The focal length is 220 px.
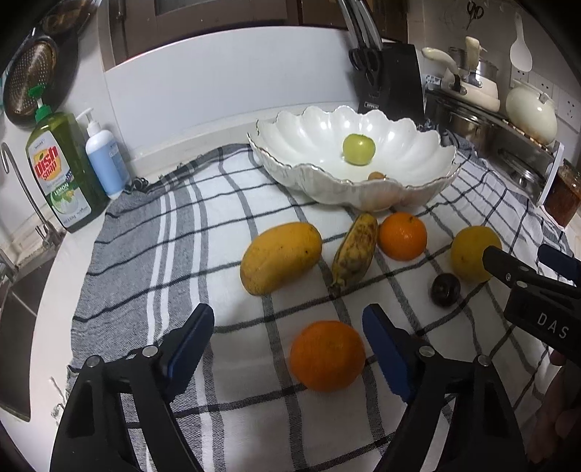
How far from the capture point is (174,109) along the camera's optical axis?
1.071 feet

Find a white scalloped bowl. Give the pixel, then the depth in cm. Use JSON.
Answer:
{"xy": [327, 192], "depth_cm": 20.0}

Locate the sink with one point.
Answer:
[15,309]

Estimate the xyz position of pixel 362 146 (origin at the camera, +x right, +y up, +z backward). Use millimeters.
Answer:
(104, 140, -279)

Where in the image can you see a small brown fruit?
[376, 176]

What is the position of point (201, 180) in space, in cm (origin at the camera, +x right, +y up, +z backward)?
(-13.7, 10.4, -32.3)

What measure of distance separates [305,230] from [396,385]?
13.6cm

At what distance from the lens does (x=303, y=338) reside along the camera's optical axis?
0.123 meters

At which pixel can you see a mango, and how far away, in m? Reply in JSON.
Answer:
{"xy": [280, 258], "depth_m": 0.167}

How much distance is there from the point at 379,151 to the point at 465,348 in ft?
1.060

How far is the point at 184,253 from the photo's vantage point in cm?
21.8

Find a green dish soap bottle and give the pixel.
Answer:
(62, 171)

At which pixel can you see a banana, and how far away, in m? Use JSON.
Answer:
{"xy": [354, 252], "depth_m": 0.172}

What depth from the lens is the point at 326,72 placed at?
14.66 inches

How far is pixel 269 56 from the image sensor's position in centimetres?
31.6

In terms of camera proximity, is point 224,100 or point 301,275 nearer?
point 301,275

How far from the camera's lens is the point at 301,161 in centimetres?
31.8

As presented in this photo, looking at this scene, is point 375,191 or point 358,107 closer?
point 375,191

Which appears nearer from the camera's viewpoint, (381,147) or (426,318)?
(426,318)

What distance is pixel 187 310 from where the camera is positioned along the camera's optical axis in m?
0.170

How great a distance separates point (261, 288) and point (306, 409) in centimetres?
9.3

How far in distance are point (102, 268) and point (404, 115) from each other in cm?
59.7

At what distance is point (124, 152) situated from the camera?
1.090 feet
